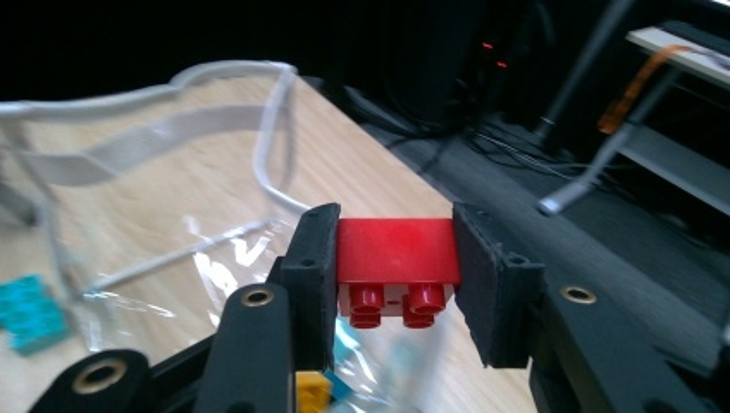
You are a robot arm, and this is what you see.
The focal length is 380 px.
So how far away from us is the spot at pixel [307, 102] in this picture? Tell me briefly.
Answer:
The depth is 63cm.
From this vantage point, how far off is the spot at pixel [501, 74]? Tell me briefly.
Answer:
Estimated at 147cm.
I need to know if the spot at pixel [624, 296] is closer than 60cm to the camera.
Answer:
no
At what distance from the camera does the spot at pixel [345, 61] appear? Tell me briefly.
Answer:
It's 162cm away.
how far apart the spot at pixel [501, 74] and the spot at pixel [345, 61]
Tell me briefly.
Answer:
I get 65cm.
In this picture, how far from the camera is the spot at pixel [489, 57]? Tell me briefly.
Answer:
180cm, roughly.
